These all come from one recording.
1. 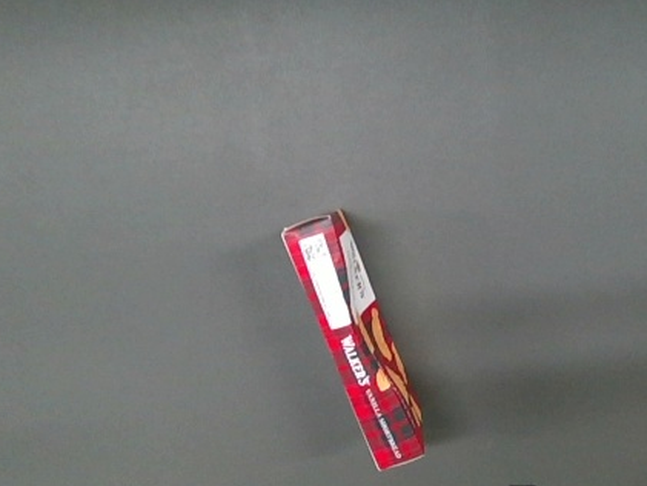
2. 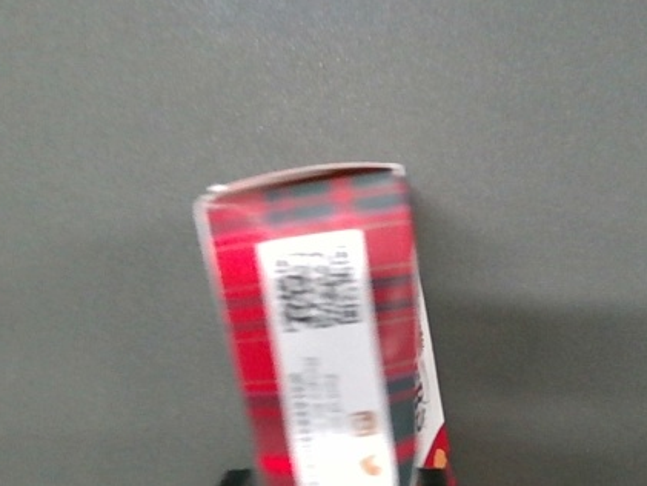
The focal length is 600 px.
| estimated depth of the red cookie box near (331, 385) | 12 centimetres |
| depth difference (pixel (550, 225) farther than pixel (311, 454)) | 8 centimetres |
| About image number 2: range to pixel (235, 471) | 15 centimetres |
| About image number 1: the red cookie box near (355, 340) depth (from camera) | 47 centimetres |
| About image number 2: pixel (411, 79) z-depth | 21 centimetres |
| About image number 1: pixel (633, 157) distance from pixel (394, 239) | 22 centimetres |
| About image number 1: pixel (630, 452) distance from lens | 54 centimetres |
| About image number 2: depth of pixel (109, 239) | 22 centimetres |
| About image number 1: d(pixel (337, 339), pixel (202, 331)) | 18 centimetres |
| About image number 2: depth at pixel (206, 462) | 23 centimetres |
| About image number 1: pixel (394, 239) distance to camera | 55 centimetres |
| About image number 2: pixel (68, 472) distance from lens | 23 centimetres |
